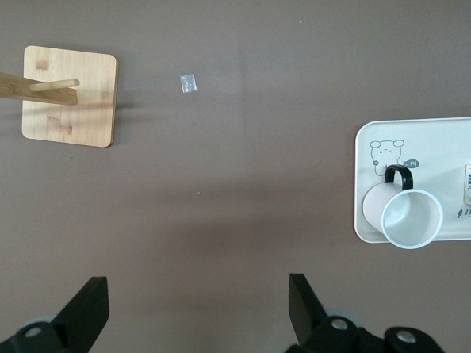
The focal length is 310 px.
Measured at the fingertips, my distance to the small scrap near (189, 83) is 0.42 metres.
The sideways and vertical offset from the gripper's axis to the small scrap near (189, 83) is 0.04 metres left and 0.17 metres up.
